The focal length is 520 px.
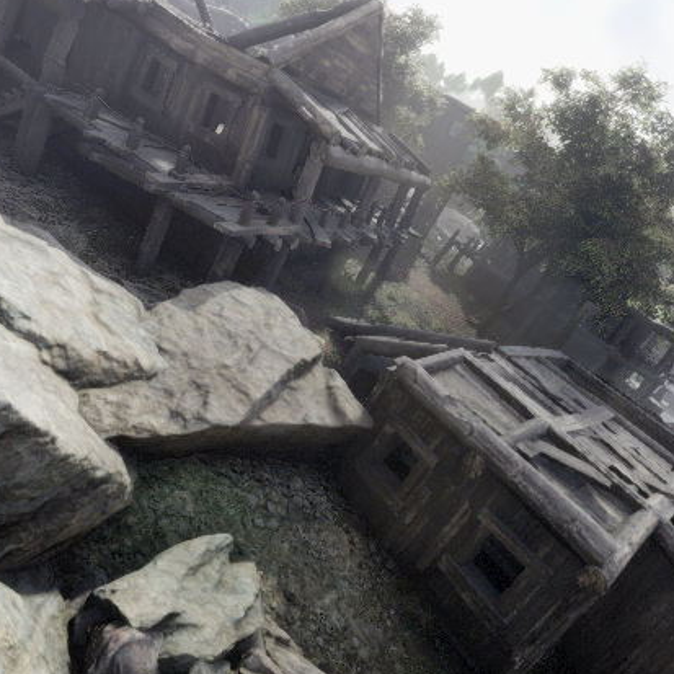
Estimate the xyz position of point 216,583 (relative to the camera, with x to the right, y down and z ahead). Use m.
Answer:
(-1.57, 3.17, 6.72)

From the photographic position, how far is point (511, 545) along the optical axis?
27.4ft

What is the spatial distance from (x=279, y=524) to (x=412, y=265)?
24800mm

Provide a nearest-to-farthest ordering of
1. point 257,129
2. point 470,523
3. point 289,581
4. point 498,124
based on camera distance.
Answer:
point 289,581
point 470,523
point 257,129
point 498,124

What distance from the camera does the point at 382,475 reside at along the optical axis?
398 inches

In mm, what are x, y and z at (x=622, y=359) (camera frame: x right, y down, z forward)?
(14964, 1169, 28073)

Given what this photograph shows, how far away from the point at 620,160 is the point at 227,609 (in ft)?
66.7

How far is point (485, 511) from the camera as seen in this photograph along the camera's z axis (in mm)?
8640

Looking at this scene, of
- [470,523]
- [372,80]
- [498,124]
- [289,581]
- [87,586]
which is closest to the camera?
[87,586]

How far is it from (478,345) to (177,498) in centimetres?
873

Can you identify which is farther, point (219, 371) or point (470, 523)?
point (470, 523)

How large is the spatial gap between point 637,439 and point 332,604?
909 cm

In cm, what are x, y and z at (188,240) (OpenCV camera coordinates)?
(-433, -280, 1494)

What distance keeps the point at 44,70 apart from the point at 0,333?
1052cm

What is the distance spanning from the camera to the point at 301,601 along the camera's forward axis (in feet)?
25.8

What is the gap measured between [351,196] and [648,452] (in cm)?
1453

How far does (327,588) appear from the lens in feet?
27.4

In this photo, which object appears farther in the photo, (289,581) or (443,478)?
(443,478)

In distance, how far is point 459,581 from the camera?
8.84 m

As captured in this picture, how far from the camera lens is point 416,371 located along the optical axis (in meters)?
9.79

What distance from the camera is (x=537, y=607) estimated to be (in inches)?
320

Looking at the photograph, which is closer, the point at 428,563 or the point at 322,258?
the point at 428,563

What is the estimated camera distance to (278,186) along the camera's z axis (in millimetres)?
16200
